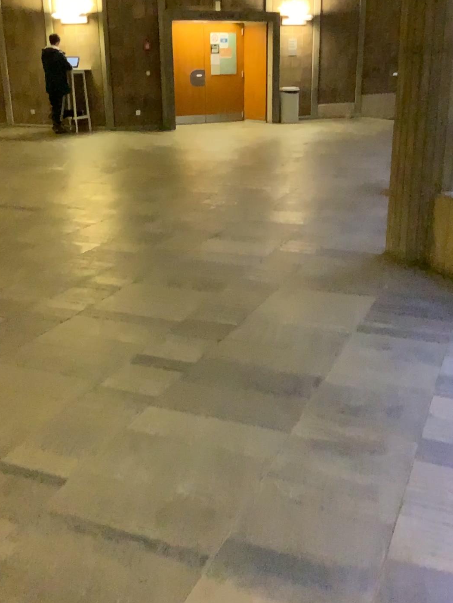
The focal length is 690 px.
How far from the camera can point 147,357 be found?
3247 millimetres

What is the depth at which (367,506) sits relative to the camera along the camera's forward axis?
2.17m

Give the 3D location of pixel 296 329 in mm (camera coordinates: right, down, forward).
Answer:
(362, 142, 3563)

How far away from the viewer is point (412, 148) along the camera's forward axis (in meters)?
4.57

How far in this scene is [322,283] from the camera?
4244 millimetres

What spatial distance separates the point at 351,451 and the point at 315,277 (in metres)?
2.01

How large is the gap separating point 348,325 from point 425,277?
3.48 feet

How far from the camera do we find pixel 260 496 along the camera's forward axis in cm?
223

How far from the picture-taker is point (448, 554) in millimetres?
1958

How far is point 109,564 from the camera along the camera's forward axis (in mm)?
1938

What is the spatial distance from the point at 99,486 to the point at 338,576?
84cm

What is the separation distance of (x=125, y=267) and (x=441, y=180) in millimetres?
2127

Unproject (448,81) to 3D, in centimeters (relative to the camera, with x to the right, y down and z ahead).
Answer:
(136, -136, 416)

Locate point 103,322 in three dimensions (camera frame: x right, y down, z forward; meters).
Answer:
(-0.66, 0.11, 3.66)

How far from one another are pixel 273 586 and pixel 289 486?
0.47 m

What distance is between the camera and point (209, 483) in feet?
7.56

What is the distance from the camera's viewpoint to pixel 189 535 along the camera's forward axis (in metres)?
2.05
